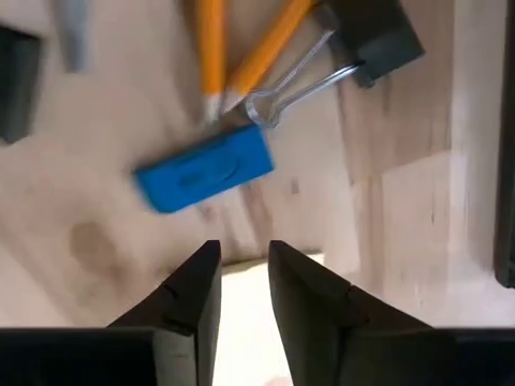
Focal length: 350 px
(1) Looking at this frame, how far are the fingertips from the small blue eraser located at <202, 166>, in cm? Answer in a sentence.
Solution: From the end effector fingertips to the small blue eraser located at <202, 166> it is 3.6cm.
